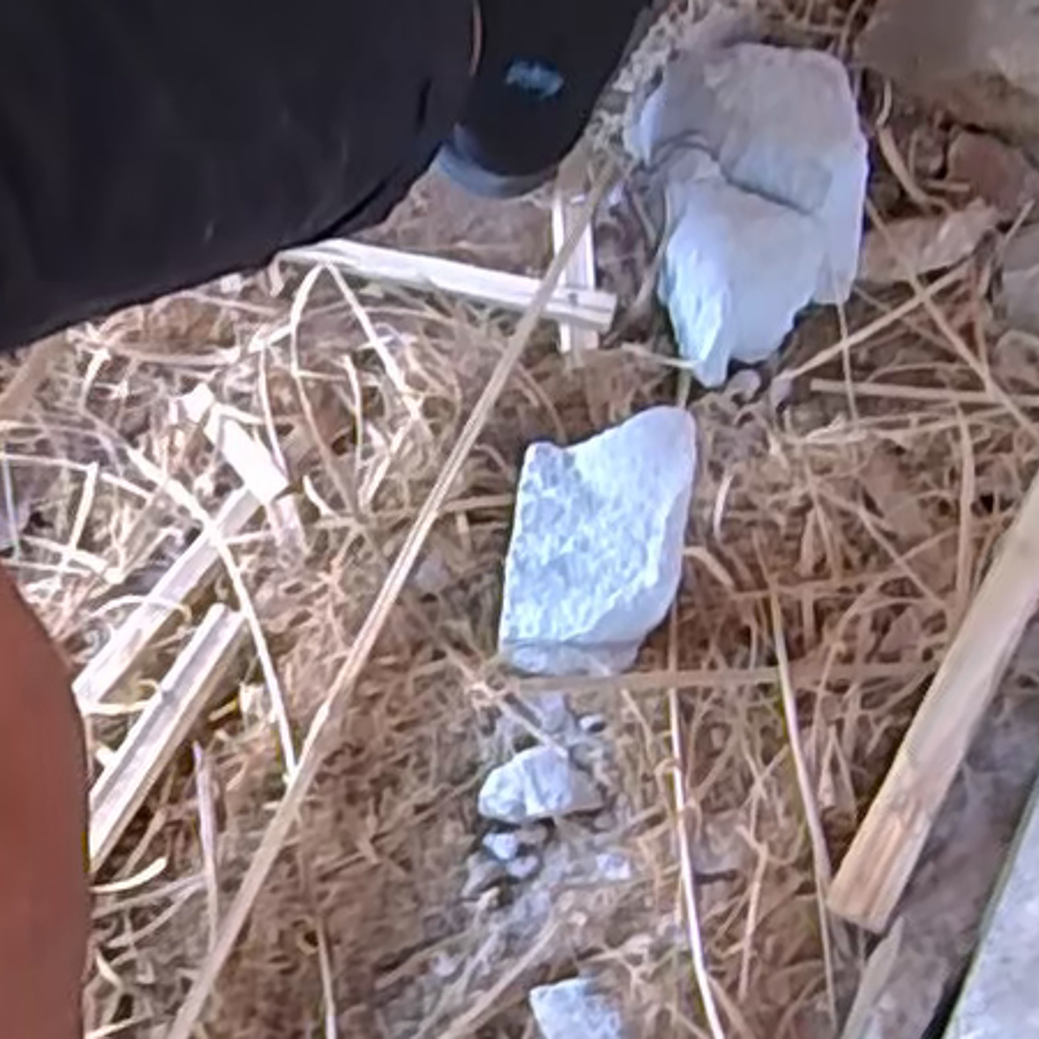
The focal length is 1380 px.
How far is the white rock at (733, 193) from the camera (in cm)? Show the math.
Endpoints: (720, 45), (720, 385)
True size ~ 18.6 cm
Apparent size = 385 - 45 = 340 px
Depth = focal length * true size / apparent size = 1380 * 18.6 / 340 = 75.5 cm
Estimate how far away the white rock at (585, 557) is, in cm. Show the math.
Endpoints: (642, 411), (605, 674)
True size ~ 11.5 cm
Apparent size = sqrt((642 - 605)**2 + (674 - 411)**2) = 266 px
Depth = focal length * true size / apparent size = 1380 * 11.5 / 266 = 59.7 cm
